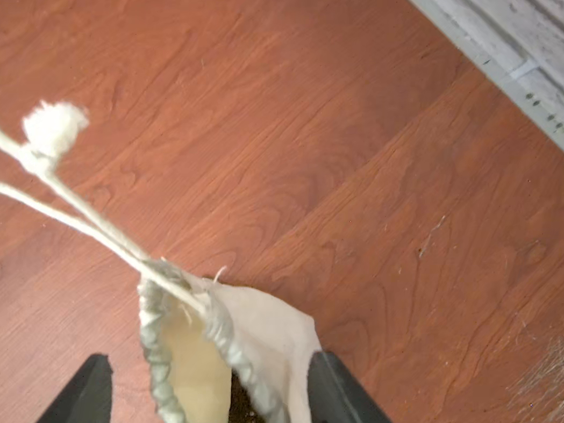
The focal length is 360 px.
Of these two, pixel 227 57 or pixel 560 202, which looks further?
pixel 560 202

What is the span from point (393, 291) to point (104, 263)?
1.007 feet

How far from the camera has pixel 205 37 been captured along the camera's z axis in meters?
0.425

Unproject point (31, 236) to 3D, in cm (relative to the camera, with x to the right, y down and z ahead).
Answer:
(-27.1, 2.7, 35.3)

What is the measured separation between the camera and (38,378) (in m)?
0.338

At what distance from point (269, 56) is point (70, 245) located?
0.311m

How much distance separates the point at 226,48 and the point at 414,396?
40.6cm

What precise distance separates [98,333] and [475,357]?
38.2cm

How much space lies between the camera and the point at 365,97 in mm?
452

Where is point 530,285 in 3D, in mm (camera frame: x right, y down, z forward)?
(254, 69, 451)

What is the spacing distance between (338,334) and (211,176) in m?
0.204

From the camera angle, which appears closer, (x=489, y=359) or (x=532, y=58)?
(x=489, y=359)

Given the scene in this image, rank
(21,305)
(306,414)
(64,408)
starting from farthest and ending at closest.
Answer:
(21,305), (306,414), (64,408)

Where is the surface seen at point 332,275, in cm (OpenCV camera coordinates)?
(4.8, 6.1, 41.1)

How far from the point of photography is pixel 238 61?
42.9 cm

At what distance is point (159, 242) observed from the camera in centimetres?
37.8

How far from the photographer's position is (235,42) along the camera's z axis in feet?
1.416

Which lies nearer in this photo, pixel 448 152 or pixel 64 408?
pixel 64 408

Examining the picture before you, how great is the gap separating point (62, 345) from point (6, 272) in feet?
0.311

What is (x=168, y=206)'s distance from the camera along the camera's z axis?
0.385 m

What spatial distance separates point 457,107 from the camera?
472mm

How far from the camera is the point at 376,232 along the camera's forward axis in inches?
16.84

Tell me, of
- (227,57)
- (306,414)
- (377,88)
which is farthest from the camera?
(377,88)
